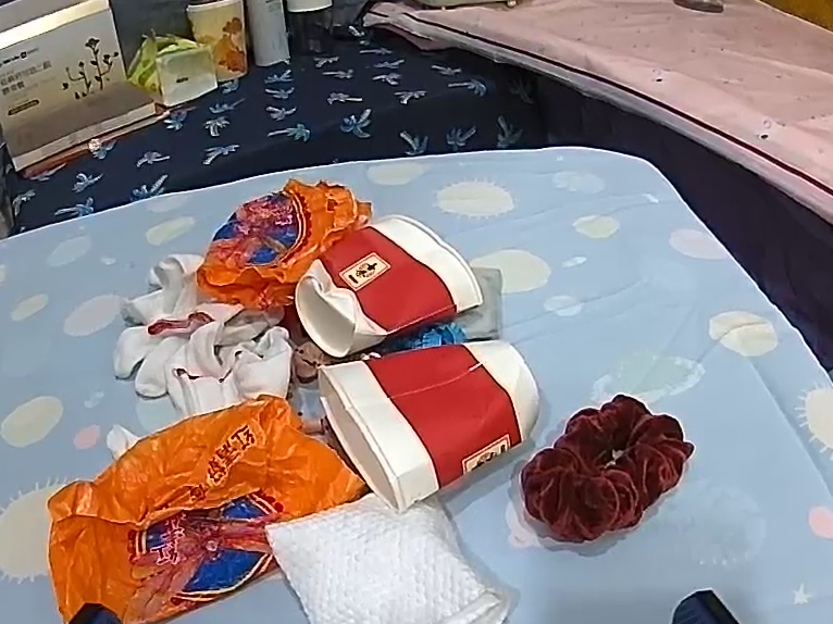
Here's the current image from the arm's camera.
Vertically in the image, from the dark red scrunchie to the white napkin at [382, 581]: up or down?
down
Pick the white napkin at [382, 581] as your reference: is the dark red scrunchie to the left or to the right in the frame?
right
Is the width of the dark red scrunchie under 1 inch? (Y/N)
N
